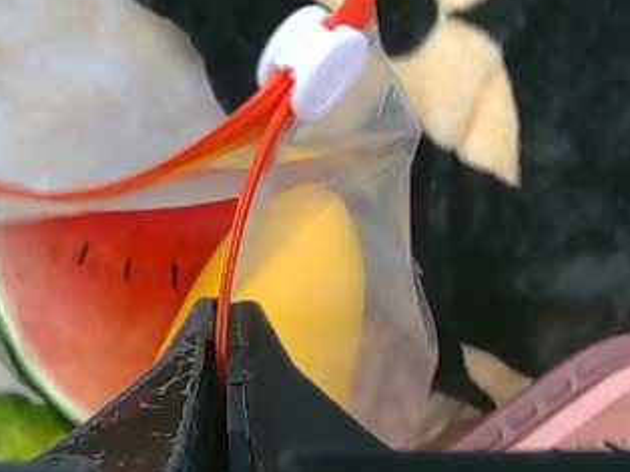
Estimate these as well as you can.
How much distance separates the camera from the spot at (33, 342)?
[A] 8.7 inches
[B] 36.8 inches
[C] 4.2 inches
[D] 17.9 inches
[A]
Estimate the distance between the camera and the spot at (265, 13).
[A] 6.4 inches
[B] 30.4 inches
[C] 14.0 inches
[D] 2.9 inches
[C]
Need depth of the spot at (574, 344) from the camera.
[A] 24.1 inches
[B] 13.9 inches
[C] 41.8 inches
[B]
